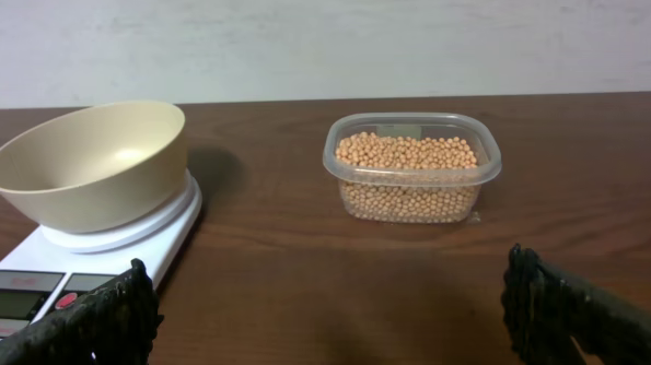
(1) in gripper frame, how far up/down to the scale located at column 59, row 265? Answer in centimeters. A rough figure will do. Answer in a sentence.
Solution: It's 14 cm down.
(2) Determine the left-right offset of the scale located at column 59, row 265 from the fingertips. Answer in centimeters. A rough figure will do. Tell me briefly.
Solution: Around 23 cm to the left.
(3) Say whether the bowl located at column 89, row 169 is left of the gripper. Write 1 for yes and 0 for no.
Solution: 1
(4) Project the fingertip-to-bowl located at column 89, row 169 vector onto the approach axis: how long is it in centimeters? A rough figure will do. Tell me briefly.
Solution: 28 cm or so.
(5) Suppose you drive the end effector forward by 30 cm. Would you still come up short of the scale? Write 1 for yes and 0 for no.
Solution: 0
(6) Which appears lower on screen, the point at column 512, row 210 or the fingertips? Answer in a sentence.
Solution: In the photo, the fingertips appear lower than the point at column 512, row 210.
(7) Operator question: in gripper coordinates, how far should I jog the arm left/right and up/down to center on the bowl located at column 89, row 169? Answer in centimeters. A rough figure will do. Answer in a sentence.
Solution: Move 26 cm to the left and 9 cm down.
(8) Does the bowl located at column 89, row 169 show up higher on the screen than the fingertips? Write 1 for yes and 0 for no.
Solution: 1.
